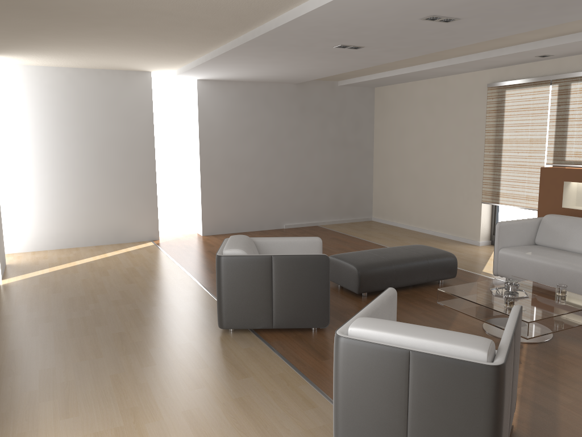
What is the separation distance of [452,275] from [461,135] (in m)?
2.95

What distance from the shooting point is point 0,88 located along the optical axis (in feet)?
22.3

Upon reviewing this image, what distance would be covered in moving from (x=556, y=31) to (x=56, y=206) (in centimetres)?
665

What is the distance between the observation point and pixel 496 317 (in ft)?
12.3

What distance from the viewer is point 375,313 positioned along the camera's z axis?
275 cm

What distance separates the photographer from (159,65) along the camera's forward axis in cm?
703

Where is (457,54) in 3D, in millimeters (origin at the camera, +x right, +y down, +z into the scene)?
(2062, -2034, 6253)

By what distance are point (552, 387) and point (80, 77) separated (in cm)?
689

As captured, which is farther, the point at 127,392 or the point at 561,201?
the point at 561,201

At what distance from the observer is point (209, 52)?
5969mm

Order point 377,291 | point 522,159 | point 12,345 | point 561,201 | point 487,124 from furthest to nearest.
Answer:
1. point 487,124
2. point 522,159
3. point 561,201
4. point 377,291
5. point 12,345

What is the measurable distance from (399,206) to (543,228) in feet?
11.5

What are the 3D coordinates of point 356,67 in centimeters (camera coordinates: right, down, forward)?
(88, -202, 675)

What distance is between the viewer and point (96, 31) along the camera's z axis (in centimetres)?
481

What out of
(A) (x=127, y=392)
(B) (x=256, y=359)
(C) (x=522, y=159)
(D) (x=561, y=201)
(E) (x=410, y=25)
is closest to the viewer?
(A) (x=127, y=392)

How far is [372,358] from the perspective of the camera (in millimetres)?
2265

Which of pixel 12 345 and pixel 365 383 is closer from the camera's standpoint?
pixel 365 383

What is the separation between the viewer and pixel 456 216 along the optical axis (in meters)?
7.80

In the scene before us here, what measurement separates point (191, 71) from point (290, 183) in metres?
2.74

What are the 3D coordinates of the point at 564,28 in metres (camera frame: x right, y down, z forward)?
(2.61, -1.81, 4.80)

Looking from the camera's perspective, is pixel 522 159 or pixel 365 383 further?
pixel 522 159

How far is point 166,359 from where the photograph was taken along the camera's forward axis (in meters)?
3.63

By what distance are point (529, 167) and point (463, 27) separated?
113 inches
